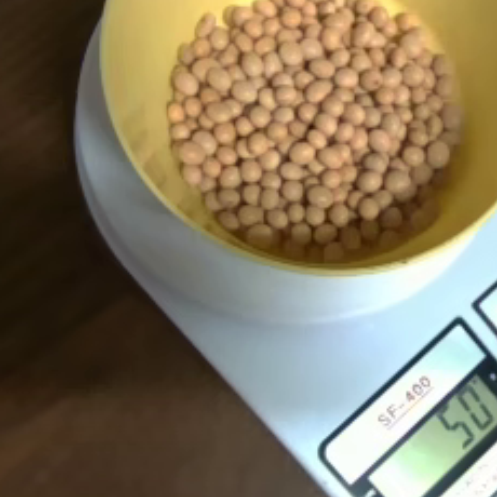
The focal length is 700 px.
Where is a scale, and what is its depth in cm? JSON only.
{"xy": [428, 390], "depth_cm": 24.1}
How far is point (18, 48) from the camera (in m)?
0.263
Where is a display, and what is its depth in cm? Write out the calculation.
Pixel: (472, 415)
Endpoints: (384, 495), (493, 393)
Size in the image = √((493 - 384)² + (495 - 393)²) = 149 px
True size ≈ 5.2 cm
Distance = focal length · true size / size in the image = 700 · 5.2 / 149 = 24.4 cm
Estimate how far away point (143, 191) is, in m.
0.217
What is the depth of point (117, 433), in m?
0.250
